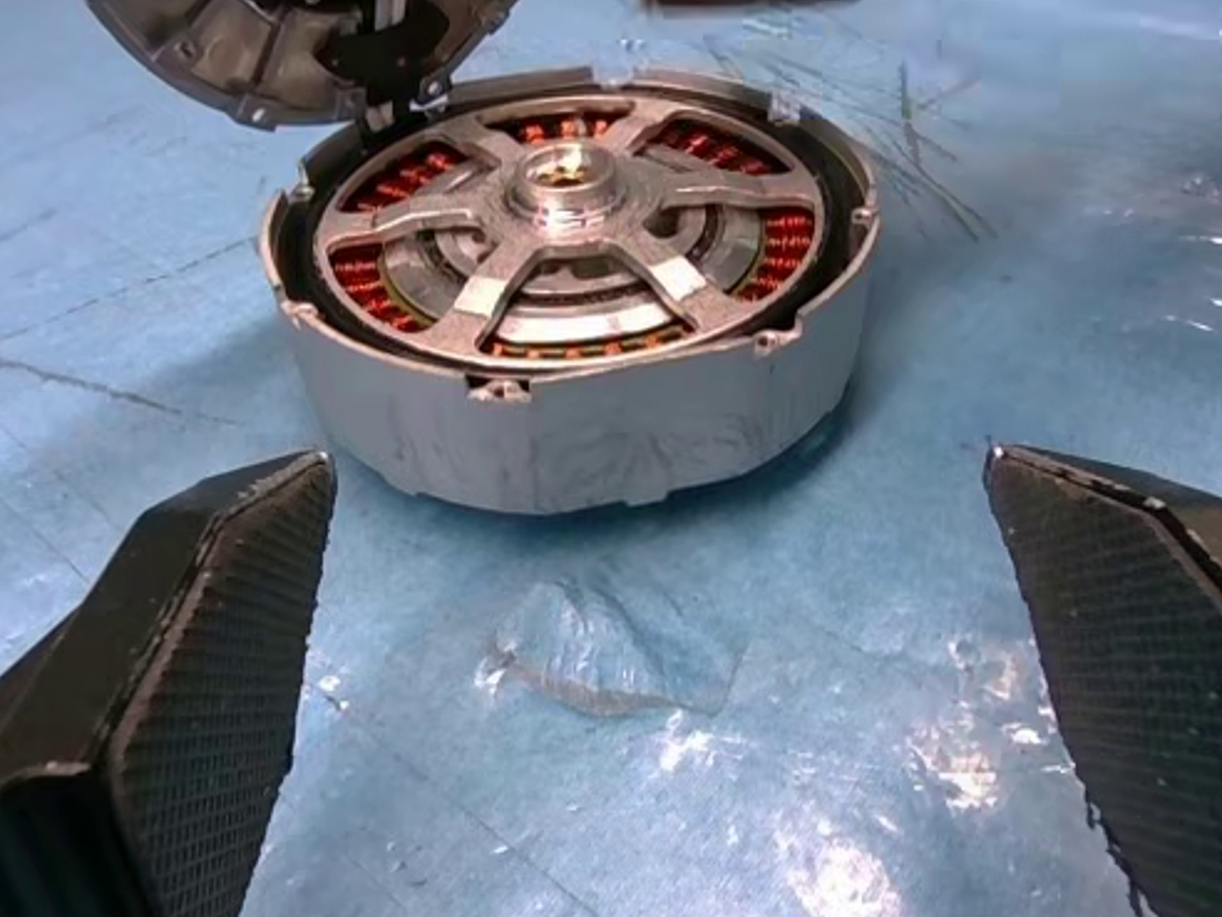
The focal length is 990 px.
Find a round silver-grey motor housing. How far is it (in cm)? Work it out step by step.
Location: (565, 296)
Edges: (287, 321), (869, 258)
Size in pixels = sqrt((869 - 287)**2 + (321 - 258)**2) = 585 px
Physical size ~ 8.1 cm
Distance from the camera = focal length * physical size / size in pixels = 990 * 8.1 / 585 = 13.7 cm
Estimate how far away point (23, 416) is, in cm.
17.4
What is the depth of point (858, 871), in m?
0.108
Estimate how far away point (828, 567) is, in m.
0.138
